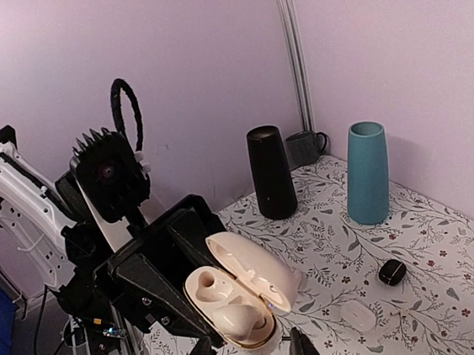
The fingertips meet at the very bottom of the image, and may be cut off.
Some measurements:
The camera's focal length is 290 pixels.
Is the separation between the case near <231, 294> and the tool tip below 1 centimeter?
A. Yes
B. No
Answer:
B
